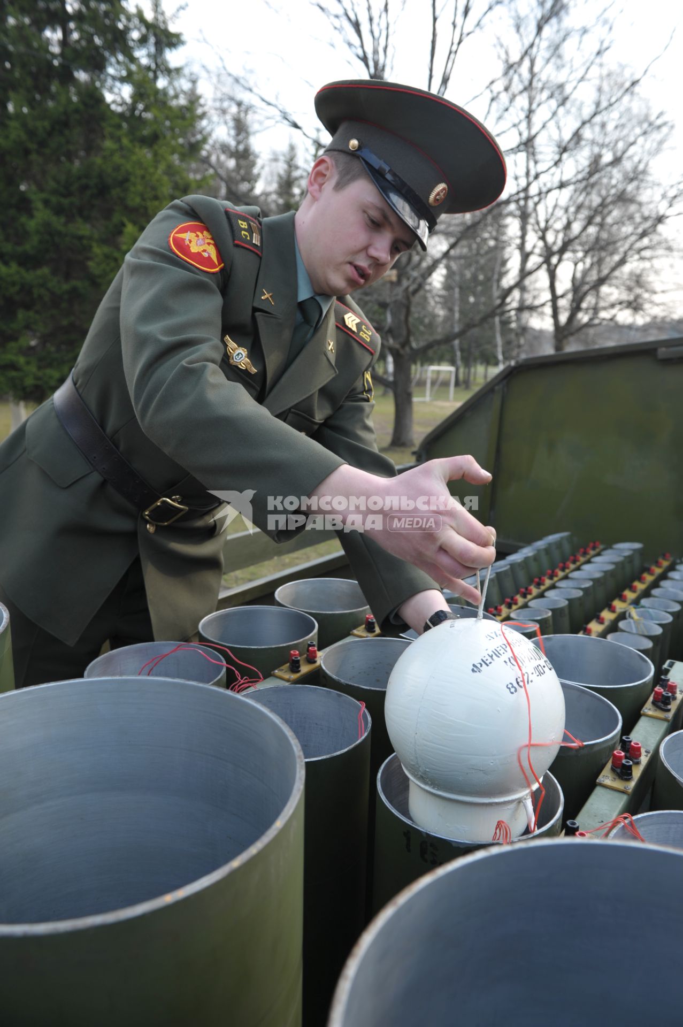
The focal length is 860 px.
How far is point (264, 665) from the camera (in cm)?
116.0
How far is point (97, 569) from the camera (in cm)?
129.1
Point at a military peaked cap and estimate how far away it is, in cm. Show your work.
Position in the image: (414, 149)
Edges: (322, 90), (496, 198)
Size in the image = sqrt((496 - 322)^2 + (198 - 90)^2) = 205 px
Real size ≈ 27.0 cm
Distance = focal length * real size / size in the image = 860 * 27.0 / 205 = 113.3 cm
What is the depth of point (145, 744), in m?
0.728
